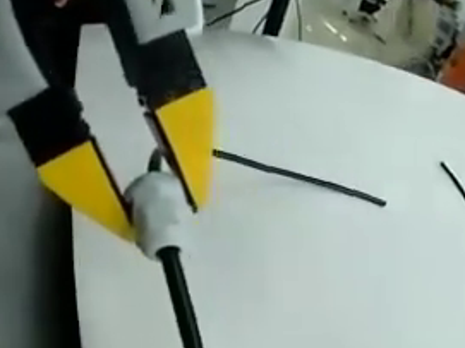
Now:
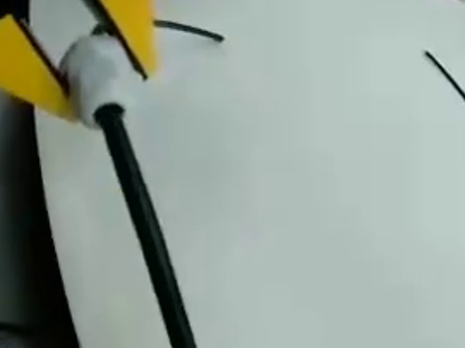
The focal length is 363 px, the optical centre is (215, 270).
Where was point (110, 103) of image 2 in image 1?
[171, 245]
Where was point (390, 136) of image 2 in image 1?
[398, 252]
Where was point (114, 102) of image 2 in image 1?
[174, 243]
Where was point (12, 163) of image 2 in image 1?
[46, 240]
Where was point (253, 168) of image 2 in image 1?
[269, 280]
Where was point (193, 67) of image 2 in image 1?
[223, 170]
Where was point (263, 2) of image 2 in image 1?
[294, 105]
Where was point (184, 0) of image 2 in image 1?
[221, 96]
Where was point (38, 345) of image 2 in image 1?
out of view
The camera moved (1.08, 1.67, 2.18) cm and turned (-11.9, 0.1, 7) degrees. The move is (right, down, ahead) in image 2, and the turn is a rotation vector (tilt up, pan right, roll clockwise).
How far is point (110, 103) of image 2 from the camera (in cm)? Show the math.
Same point in image 1: (171, 245)
Lens distortion: too large to triangulate
Depth: about 8.8 cm
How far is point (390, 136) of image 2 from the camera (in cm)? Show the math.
Same point in image 1: (398, 252)
Lens distortion: too large to triangulate
Depth: about 28.2 cm
